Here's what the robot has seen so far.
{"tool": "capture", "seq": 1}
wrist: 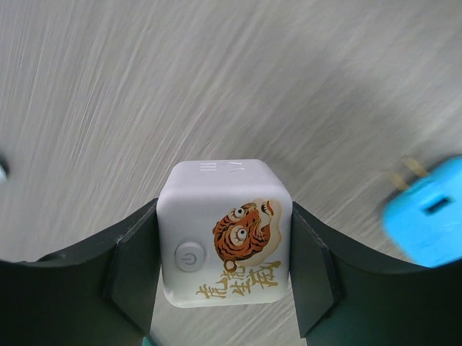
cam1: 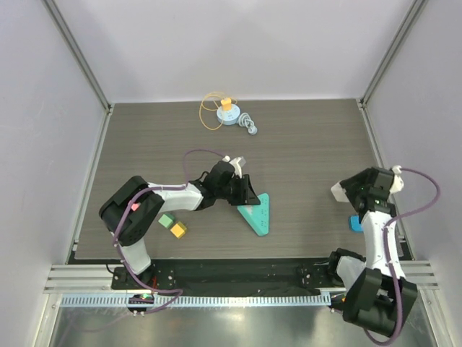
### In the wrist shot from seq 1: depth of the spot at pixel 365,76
The spot at pixel 365,76 is at a depth of 18.0cm.

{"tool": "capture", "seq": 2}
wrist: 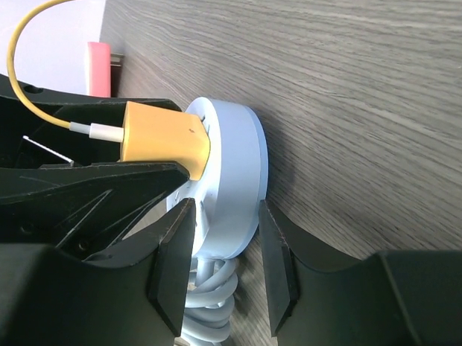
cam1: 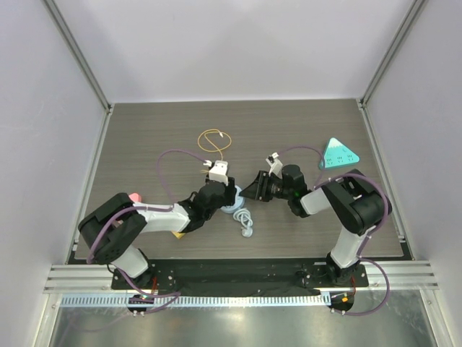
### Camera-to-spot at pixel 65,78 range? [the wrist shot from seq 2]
Looking through the camera, the spot at pixel 65,78 is about 62.1cm away.

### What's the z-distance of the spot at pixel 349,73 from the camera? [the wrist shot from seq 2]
The depth of the spot at pixel 349,73 is 13.6cm.

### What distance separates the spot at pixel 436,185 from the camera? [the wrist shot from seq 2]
The spot at pixel 436,185 sits 10.7cm from the camera.

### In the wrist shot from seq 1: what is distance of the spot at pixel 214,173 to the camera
Along the camera's viewing axis, the spot at pixel 214,173 is 13.7cm out.

